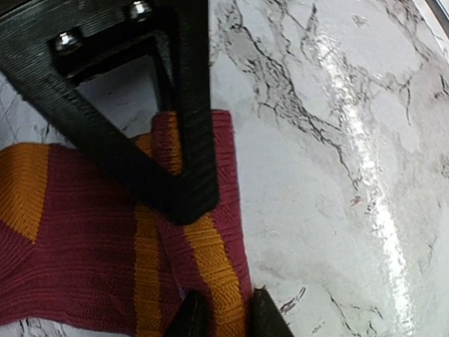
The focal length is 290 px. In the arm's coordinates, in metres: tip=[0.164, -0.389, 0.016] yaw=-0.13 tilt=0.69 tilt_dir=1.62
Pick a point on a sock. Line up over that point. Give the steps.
Sock: pixel (72, 230)
Going straight down, the gripper lands at: (232, 296)
Error right in the image ~ -0.068 m
Error up in the image ~ 0.023 m
Image right, in the arm's axes = (cos(yaw), sin(yaw)) = (cos(-0.13), sin(-0.13)) = (0.992, -0.130)
Image up, in the arm's axes = (-sin(yaw), cos(yaw)) = (0.130, 0.992)
Move = error right * image right + error up * image up = -0.068 * (0.992, -0.130) + 0.023 * (0.130, 0.992) = (-0.064, 0.032) m
Goal = tip + move = (0.164, -0.389) + (-0.064, 0.032) = (0.100, -0.357) m
Distance to move = sqrt((-0.064)**2 + 0.032**2) = 0.072 m
Lined up before the move (within 0.02 m)? 0.072 >= 0.02, so no
